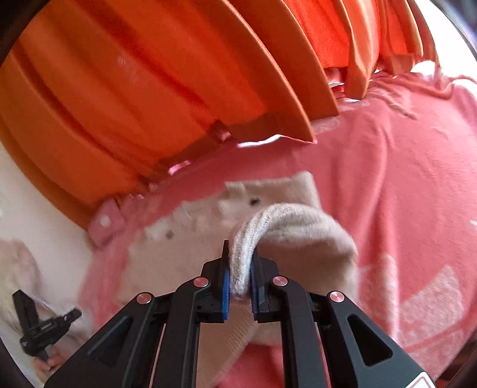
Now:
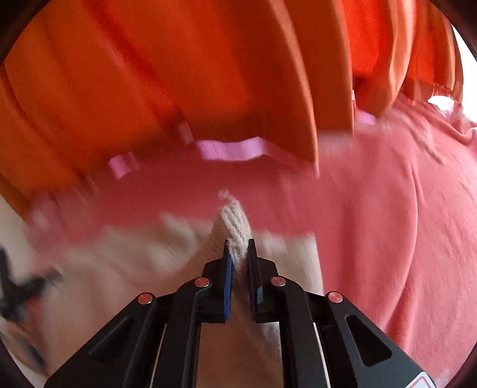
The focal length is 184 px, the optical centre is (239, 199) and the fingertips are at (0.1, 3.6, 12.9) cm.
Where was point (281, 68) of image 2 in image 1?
[276, 83]
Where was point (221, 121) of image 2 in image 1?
[249, 123]
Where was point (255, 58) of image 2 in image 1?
[261, 79]
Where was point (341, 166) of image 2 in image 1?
[331, 136]
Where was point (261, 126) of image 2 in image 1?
[277, 123]
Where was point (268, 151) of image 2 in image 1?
[283, 134]
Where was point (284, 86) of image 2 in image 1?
[281, 93]
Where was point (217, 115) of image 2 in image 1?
[246, 120]
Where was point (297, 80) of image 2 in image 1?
[287, 88]
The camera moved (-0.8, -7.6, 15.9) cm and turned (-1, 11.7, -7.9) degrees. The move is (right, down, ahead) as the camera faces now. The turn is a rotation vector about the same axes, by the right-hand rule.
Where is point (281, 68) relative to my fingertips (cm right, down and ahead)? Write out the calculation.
Same point in image 1: (276, 83)
Lens distortion: too large to triangulate
Depth by eye: about 18.7 cm
Right of the camera: about 5.4 cm
Down from the camera: about -16.7 cm
From the fingertips = (right, down, depth) - fingertips = (5.4, -16.7, 18.7) - (0.1, 3.6, 12.9) = (5.3, -20.3, 5.8) cm
Between the fingers? no
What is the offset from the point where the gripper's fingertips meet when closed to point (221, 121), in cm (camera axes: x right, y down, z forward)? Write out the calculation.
Same point in image 1: (249, 123)
Lens distortion: small
With the camera's turn undone = (249, 123) rotated by (1, -11.7, 7.9) degrees = (222, 118)
Parallax in y = 118 - 121 = -3 px, too small to triangulate
Depth by eye: about 31.2 cm
Right of the camera: about -3.3 cm
Down from the camera: about -14.0 cm
From the fingertips = (right, down, depth) - fingertips = (-3.3, -14.0, 31.2) - (0.1, 3.6, 12.9) = (-3.4, -17.6, 18.3) cm
Between the fingers? no
